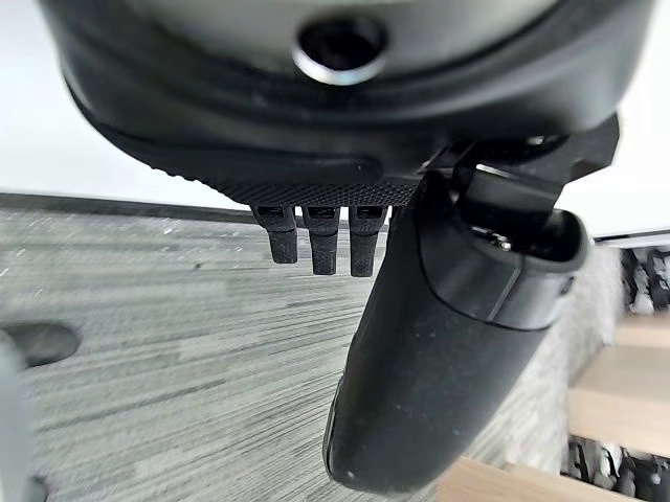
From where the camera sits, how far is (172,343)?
1.972 ft

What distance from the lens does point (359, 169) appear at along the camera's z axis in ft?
0.200

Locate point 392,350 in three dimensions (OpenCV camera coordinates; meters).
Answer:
(0.009, 0.018, 0.067)

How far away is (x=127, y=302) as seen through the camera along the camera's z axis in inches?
21.74

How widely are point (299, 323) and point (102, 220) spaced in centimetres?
45.5

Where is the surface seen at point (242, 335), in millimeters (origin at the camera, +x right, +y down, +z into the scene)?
(-236, 157, 700)

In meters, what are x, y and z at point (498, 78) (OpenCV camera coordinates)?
(0.021, -0.026, 0.044)

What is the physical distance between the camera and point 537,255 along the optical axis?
0.198ft

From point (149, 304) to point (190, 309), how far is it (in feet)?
0.234

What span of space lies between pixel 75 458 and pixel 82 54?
2.255 feet

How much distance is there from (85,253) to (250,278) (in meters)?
0.292

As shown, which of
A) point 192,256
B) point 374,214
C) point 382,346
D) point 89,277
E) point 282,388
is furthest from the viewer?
point 282,388

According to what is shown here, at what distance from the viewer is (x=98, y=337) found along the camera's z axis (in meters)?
0.522

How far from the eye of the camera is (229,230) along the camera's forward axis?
0.685 m

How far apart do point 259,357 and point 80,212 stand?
0.429 metres

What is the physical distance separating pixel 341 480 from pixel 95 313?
597 millimetres

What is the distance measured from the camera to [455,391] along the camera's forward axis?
66 millimetres

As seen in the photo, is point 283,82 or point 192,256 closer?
point 283,82

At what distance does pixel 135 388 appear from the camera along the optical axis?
55.7 cm

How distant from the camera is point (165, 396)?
0.590 metres

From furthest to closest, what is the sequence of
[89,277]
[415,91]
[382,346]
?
[89,277]
[382,346]
[415,91]

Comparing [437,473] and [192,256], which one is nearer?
[437,473]
